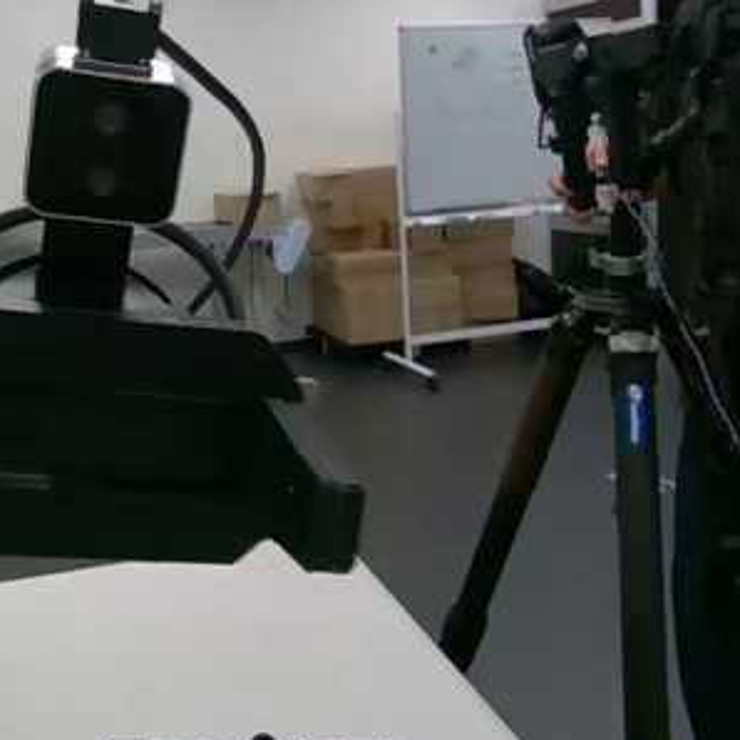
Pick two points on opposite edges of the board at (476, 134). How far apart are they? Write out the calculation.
Actual size ≈ 89.4 cm
Opposite edges: (471, 22), (480, 206)
Size in the image = √((480 - 471)² + (206 - 22)²) = 184 px
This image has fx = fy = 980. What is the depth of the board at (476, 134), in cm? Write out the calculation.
Depth = focal length × actual size / size in the image = 980 × 89.4 / 184 = 476.2 cm
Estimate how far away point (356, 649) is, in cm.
92.1
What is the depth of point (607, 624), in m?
2.397
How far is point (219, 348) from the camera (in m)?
0.253
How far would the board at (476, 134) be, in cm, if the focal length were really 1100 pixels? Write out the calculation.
Depth = focal length × actual size / size in the image = 1100 × 89.4 / 184 = 534.5 cm
